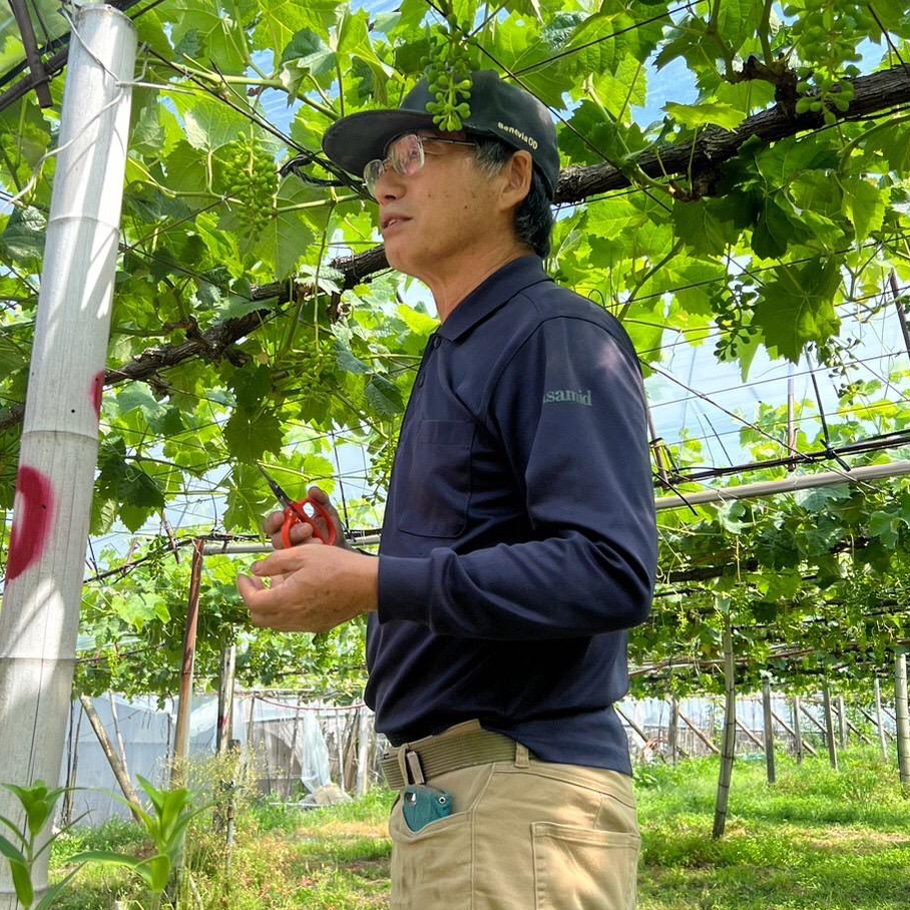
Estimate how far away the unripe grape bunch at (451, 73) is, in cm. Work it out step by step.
Edges: (445, 30), (457, 130)
Physical size ≈ 14.6 cm
Size in pixels = √((457 - 445)² + (130 - 30)²) = 101 px
Focal length ≈ 1120 px
Depth = focal length · physical size / size in pixels = 1120 · 14.6 / 101 = 161.9 cm
